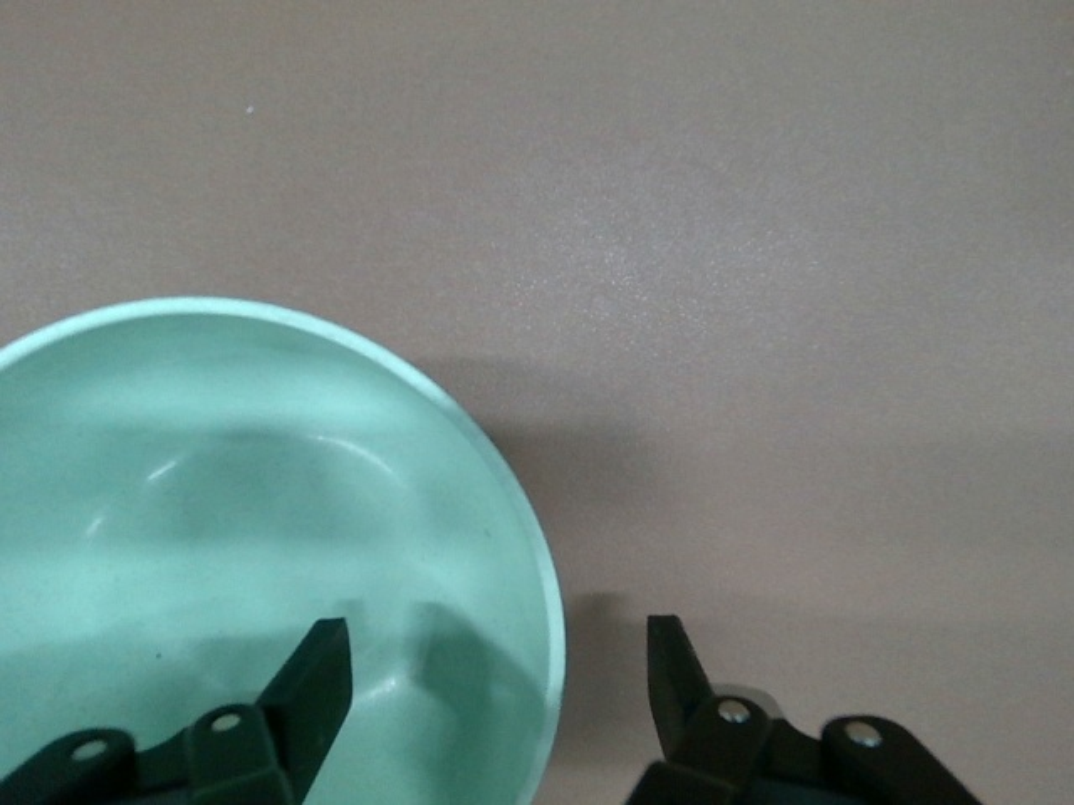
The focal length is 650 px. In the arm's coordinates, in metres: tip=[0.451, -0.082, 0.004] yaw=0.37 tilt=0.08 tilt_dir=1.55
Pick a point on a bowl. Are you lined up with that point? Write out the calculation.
Bowl: at (254, 537)
Going straight down, the gripper lands at: (498, 641)
Offset right in the image: about -0.059 m
Offset up in the image: about 0.028 m
Image right, in the arm's axes = (cos(yaw), sin(yaw)) = (cos(0.37), sin(0.37)) = (0.932, 0.362)
Image up, in the arm's axes = (-sin(yaw), cos(yaw)) = (-0.362, 0.932)
Move = offset right * image right + offset up * image up = -0.059 * (0.932, 0.362) + 0.028 * (-0.362, 0.932) = (-0.065, 0.005) m
Target = tip + move = (0.451, -0.082) + (-0.065, 0.005) = (0.386, -0.077) m
Length of the move = sqrt((-0.065)^2 + 0.005^2) = 0.065 m
Lined up (within 0.02 m)? 0.065 >= 0.02, so no
